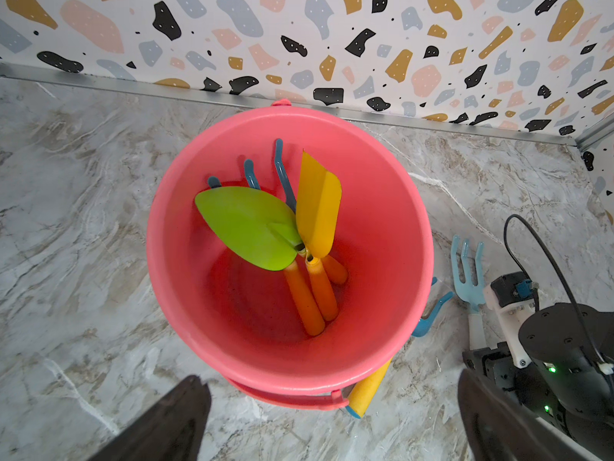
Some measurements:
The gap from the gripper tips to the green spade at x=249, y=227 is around 0.161 metres.
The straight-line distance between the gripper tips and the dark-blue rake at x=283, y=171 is 0.203 metres.
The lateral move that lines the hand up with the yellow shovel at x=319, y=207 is 0.013 metres left.
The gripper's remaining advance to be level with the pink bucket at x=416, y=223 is 0.142 metres.
